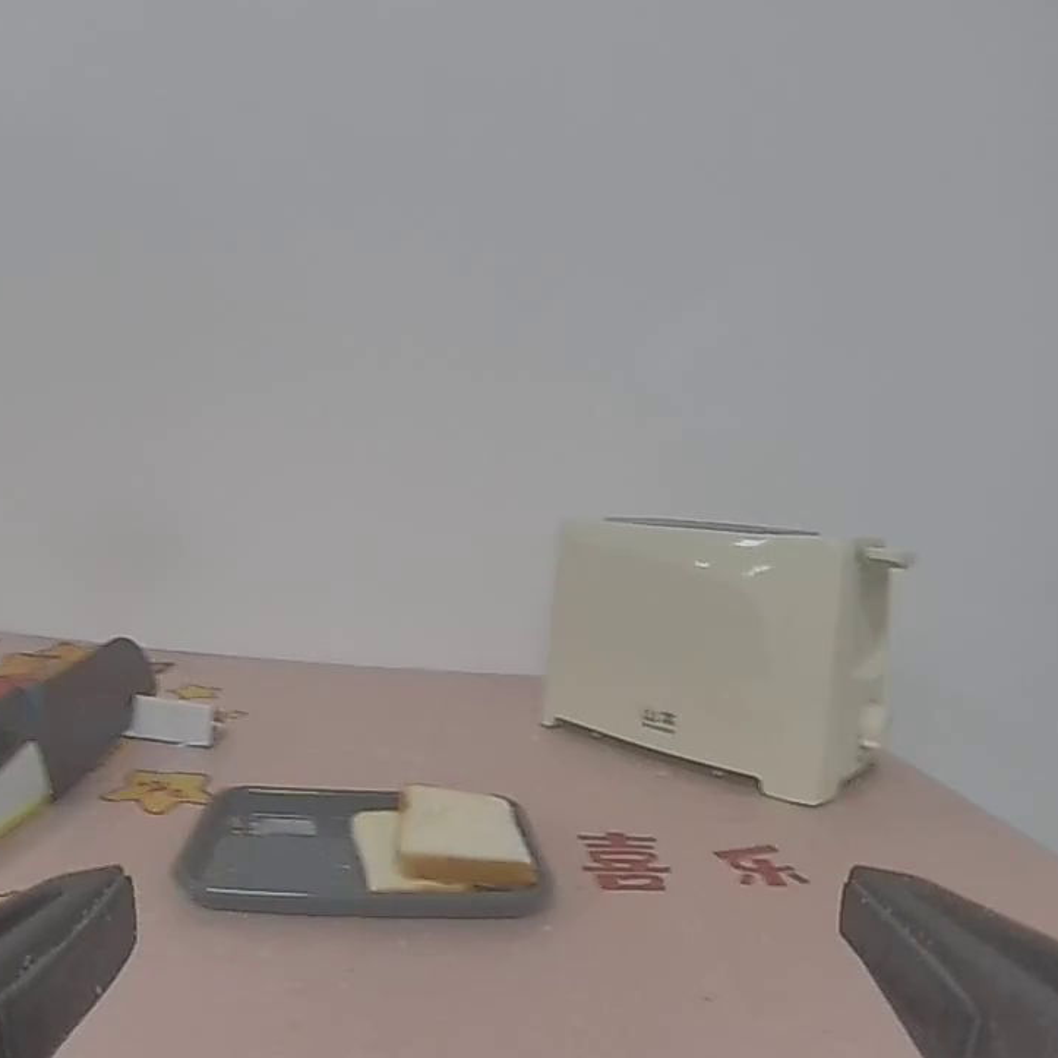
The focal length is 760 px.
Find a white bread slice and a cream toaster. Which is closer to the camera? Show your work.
White bread slice: pixel (451, 834), depth ≈ 31.6 cm
Cream toaster: pixel (723, 647), depth ≈ 46.1 cm
Compare the depths: 31.6 < 46.1
Closer: white bread slice
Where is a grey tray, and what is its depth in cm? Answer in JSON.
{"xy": [265, 850], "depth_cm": 32.9}
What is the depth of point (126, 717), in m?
0.450
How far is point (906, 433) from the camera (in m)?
0.731
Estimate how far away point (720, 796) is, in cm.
43.5
